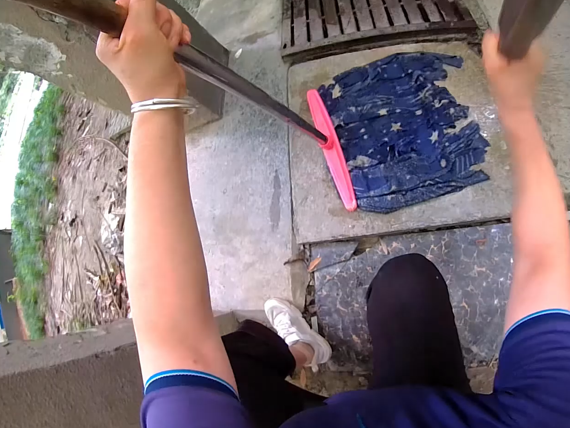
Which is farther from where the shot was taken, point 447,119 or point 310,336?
point 310,336

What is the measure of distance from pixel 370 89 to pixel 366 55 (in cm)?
15.1

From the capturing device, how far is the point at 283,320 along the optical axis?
30.95 inches

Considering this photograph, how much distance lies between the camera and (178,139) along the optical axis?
9.26 inches

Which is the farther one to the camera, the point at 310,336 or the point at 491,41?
the point at 310,336

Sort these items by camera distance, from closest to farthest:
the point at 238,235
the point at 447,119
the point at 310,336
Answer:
the point at 447,119 → the point at 310,336 → the point at 238,235

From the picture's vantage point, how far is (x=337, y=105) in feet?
2.534

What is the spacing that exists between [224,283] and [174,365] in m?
0.748

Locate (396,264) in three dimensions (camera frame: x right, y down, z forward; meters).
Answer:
(0.169, 0.077, 0.407)

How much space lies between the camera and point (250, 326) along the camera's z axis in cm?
62.1

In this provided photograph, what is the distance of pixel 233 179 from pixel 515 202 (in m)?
0.830

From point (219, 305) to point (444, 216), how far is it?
771 mm

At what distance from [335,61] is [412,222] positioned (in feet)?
1.895

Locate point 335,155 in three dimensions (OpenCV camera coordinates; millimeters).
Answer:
(131, -156, 738)

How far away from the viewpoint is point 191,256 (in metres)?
0.254

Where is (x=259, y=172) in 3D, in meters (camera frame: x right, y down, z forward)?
(-0.084, -0.135, 0.912)

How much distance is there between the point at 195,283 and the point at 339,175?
0.562 metres

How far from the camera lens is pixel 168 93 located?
0.674 feet

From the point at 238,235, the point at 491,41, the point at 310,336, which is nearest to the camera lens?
the point at 491,41

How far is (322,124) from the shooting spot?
744mm

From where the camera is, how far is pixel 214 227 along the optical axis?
96.6 centimetres

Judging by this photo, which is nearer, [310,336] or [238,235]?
[310,336]

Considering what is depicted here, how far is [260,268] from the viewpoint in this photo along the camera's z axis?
0.880m
